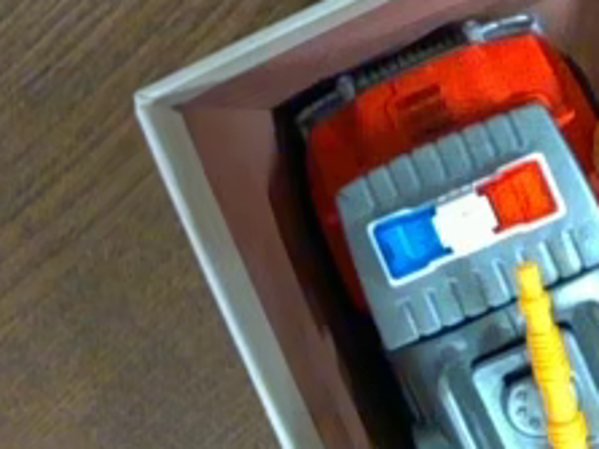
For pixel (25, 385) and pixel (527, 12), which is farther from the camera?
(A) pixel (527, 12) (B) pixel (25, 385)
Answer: B
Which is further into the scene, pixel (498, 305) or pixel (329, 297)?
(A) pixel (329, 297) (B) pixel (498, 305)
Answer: A
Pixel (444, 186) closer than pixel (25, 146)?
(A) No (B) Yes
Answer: B
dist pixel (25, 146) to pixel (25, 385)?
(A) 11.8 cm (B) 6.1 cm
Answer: B
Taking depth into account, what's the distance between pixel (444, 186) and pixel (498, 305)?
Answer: 2.1 cm
